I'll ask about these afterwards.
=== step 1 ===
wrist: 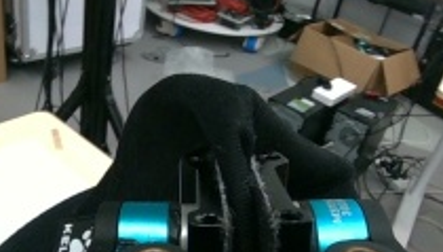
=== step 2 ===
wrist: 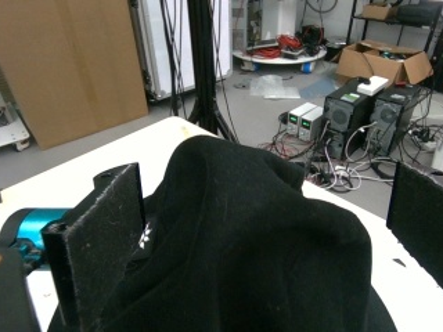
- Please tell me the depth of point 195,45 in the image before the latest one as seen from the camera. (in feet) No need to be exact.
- 10 feet
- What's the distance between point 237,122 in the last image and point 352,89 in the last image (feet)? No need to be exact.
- 3 feet
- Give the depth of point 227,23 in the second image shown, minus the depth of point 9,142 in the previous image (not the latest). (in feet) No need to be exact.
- 5 feet
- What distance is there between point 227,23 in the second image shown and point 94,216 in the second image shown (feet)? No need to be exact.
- 8 feet
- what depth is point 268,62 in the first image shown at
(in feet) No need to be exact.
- 10 feet
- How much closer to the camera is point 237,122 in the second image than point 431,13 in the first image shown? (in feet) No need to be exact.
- 2 feet
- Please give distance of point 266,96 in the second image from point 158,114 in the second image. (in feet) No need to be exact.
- 3 feet
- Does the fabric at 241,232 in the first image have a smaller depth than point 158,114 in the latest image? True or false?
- true
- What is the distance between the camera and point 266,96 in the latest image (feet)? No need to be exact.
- 8 feet
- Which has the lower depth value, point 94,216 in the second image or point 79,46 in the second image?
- point 94,216 in the second image
